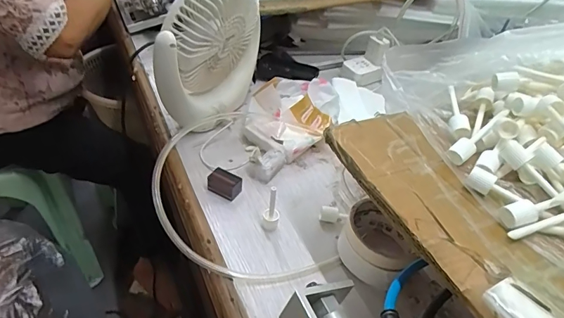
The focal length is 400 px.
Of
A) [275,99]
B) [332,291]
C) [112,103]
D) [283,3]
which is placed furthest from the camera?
[112,103]

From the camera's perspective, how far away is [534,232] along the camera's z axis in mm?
313

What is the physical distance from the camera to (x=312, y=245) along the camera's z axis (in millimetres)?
468

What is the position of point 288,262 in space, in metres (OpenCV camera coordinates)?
(0.007, 0.115, 0.447)

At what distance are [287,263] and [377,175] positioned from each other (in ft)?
0.501

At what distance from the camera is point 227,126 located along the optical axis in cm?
60.8

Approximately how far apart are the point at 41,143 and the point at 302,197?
596 mm

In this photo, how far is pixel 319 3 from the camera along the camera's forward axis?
0.736 metres

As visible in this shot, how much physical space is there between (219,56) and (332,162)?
0.218 metres

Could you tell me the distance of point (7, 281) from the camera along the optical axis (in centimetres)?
66.5

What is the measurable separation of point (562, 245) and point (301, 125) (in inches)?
13.91

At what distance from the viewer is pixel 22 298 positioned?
0.629 metres

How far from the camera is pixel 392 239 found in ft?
1.600

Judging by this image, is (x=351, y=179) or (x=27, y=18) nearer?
(x=351, y=179)

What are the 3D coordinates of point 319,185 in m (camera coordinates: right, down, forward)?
(0.051, 0.036, 0.550)

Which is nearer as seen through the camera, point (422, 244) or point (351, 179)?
point (422, 244)

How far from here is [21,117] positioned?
788 mm

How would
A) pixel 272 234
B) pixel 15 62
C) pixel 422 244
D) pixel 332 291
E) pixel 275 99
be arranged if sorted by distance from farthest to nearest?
pixel 15 62 → pixel 275 99 → pixel 272 234 → pixel 332 291 → pixel 422 244

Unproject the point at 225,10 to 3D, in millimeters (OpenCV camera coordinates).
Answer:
(-70, -184, 499)

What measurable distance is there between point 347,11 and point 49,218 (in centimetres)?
88.0

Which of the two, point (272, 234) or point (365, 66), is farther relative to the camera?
point (365, 66)

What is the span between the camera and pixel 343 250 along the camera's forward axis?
0.460 meters

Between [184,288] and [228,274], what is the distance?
26.31 inches
